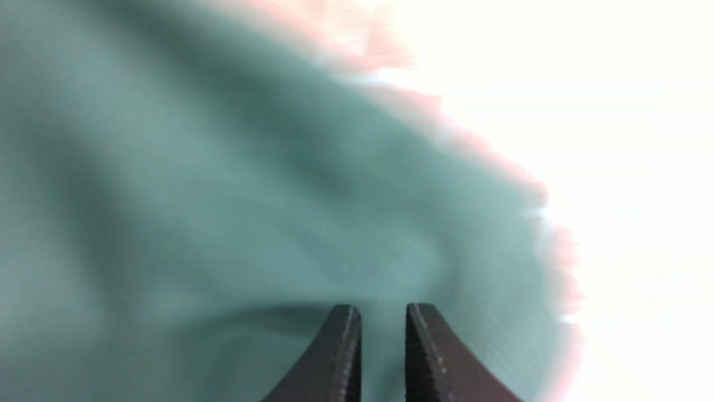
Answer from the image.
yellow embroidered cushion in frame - 0
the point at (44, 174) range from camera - 14.5 cm
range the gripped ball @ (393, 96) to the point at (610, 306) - Gripped ball not found
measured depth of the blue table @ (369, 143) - No blue table in this image
